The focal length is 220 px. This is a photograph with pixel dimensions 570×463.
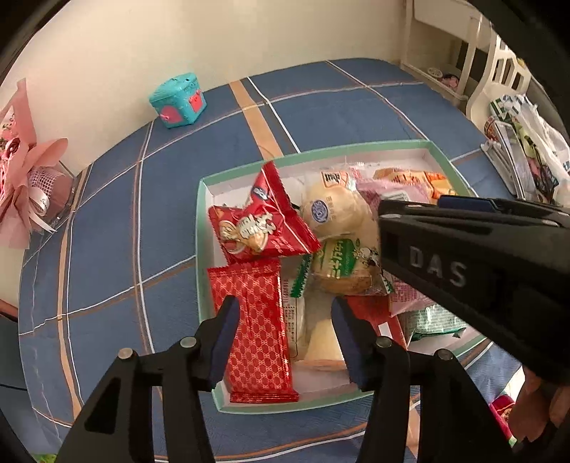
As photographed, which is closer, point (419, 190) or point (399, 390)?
point (399, 390)

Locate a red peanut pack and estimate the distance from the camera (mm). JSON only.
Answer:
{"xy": [257, 228], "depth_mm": 146}

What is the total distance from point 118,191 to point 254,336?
1.085 feet

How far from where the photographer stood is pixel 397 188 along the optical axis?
5.55 inches

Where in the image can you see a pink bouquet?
(25, 171)

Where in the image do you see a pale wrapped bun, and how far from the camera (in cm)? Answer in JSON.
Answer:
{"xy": [317, 342], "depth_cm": 14.5}

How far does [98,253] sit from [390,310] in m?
0.375

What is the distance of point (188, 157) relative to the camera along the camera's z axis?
0.927 feet

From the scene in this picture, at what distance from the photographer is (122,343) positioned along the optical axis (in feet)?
0.617

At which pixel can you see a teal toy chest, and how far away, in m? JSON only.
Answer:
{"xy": [178, 100], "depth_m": 0.276}

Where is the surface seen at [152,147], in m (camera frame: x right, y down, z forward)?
(-0.240, -0.178, 0.317)

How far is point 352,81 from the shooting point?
13.10 inches

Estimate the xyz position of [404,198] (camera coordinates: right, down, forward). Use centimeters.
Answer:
(8.4, -3.3, 13.5)

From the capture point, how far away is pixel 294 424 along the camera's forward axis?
0.140 meters

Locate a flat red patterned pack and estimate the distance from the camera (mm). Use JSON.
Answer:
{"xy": [257, 335], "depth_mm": 152}

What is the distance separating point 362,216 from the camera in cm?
16.7

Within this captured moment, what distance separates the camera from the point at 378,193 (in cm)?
14.4

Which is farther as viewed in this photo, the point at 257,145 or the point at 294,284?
the point at 257,145

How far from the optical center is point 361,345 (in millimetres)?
76

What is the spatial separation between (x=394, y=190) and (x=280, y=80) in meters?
0.374

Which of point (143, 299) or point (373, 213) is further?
point (143, 299)

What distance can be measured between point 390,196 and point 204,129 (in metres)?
0.309
